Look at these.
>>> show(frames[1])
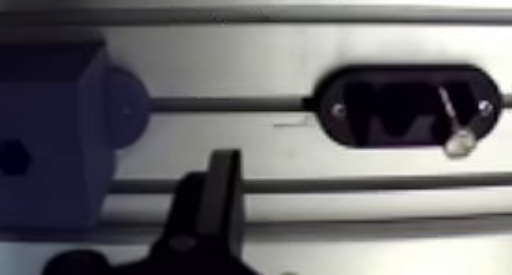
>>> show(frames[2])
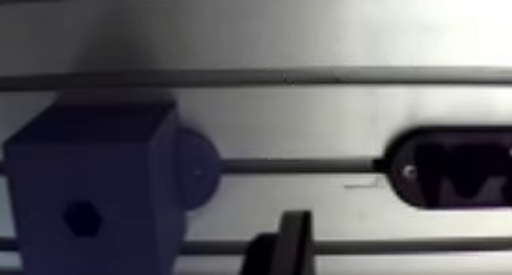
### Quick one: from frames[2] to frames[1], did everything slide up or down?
up

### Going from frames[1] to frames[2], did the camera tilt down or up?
up

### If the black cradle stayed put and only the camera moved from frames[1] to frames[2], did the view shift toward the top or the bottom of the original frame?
the top

